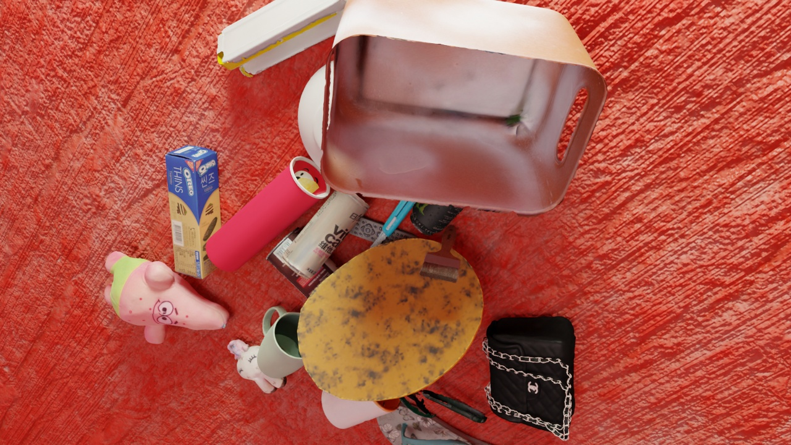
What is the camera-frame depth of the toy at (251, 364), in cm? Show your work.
Edge pixels: (232, 340), (274, 391)
Real size across the line of sight ≈ 11.7 cm
Size in the image = sqrt((274 - 232)^2 + (391 - 340)^2) = 66 px
Focal length ≈ 570 px
Distance = focal length * real size / size in the image = 570 * 11.7 / 66 = 101.0 cm
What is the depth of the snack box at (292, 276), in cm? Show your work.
Edge pixels: (280, 241), (321, 282)
Real size across the line of sight ≈ 8.8 cm
Size in the image = sqrt((321 - 280)^2 + (282 - 241)^2) = 58 px
Distance = focal length * real size / size in the image = 570 * 8.8 / 58 = 86.5 cm
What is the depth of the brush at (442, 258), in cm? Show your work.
Edge pixels: (449, 225), (449, 281)
Real size across the line of sight ≈ 7.1 cm
Size in the image = 281 - 225 = 56 px
Distance = focal length * real size / size in the image = 570 * 7.1 / 56 = 72.3 cm
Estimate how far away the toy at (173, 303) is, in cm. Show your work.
Edge pixels: (113, 251), (218, 329)
Real size across the line of sight ≈ 22.5 cm
Size in the image = sqrt((218 - 113)^2 + (329 - 251)^2) = 131 px
Distance = focal length * real size / size in the image = 570 * 22.5 / 131 = 97.9 cm
